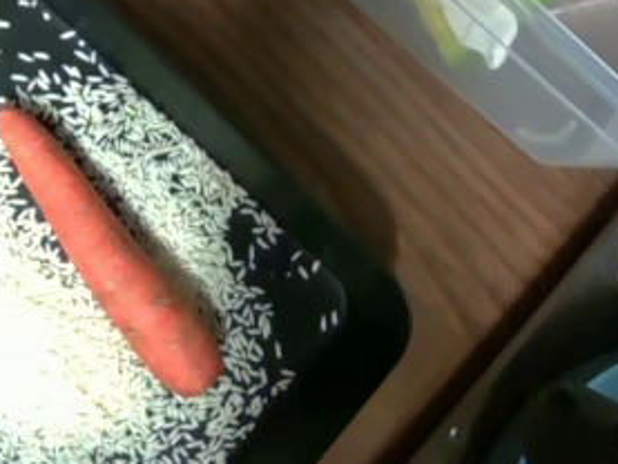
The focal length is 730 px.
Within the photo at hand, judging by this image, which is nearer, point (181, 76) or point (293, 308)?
point (181, 76)

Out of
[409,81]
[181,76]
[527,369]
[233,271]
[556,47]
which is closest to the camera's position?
[556,47]

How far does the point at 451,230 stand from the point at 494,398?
0.080 metres

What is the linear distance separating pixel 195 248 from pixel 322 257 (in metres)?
0.057

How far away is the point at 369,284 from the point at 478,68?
10.0cm

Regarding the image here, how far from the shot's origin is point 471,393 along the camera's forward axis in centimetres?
35.7

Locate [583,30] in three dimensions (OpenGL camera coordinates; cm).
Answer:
(13.1, 9.9, -36.9)

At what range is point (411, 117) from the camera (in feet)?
1.122

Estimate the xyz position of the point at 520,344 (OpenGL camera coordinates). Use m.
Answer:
(0.096, -0.051, -0.365)

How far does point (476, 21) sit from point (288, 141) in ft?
0.308

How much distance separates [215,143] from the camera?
0.981 feet

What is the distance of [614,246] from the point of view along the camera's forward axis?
380mm

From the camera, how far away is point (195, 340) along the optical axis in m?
0.282

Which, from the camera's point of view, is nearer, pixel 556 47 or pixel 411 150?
pixel 556 47

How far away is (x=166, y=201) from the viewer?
299mm

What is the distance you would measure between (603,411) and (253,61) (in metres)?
0.248

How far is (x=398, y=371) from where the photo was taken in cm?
34.7

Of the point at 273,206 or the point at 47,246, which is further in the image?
the point at 273,206

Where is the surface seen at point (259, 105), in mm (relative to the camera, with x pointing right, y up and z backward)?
(-22, 55, -315)

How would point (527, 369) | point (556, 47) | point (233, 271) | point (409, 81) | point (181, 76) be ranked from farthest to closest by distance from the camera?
point (527, 369) → point (409, 81) → point (233, 271) → point (181, 76) → point (556, 47)

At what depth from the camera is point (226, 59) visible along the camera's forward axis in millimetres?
309

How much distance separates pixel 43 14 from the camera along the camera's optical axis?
0.275 metres

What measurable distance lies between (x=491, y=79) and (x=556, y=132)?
1.37 inches
